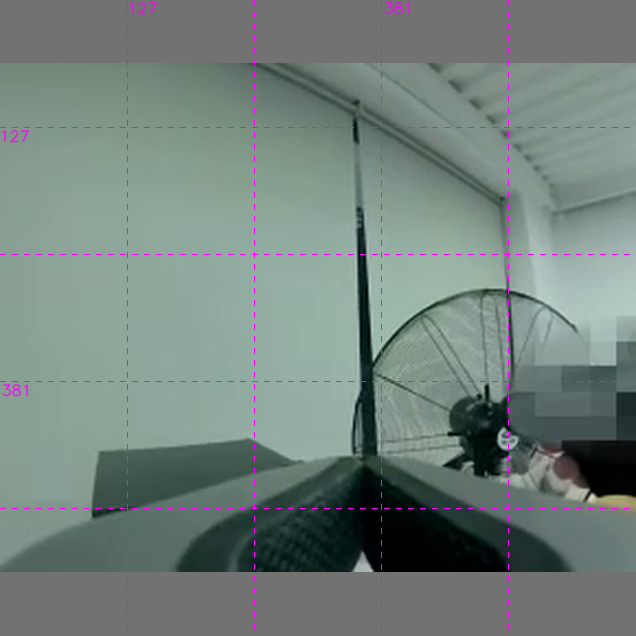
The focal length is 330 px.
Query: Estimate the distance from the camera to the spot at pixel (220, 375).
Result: 44.1 inches
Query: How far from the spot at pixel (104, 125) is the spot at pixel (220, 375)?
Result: 37.7 inches
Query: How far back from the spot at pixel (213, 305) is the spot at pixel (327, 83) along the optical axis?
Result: 12.4 inches
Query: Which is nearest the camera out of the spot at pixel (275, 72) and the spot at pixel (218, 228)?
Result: the spot at pixel (218, 228)
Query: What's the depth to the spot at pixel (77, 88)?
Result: 34.9 inches
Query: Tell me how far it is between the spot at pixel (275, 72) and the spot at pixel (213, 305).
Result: 46.0 inches
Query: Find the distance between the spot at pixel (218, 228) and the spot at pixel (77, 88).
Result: 28.8 inches
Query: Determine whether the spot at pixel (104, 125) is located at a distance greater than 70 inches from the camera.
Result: no
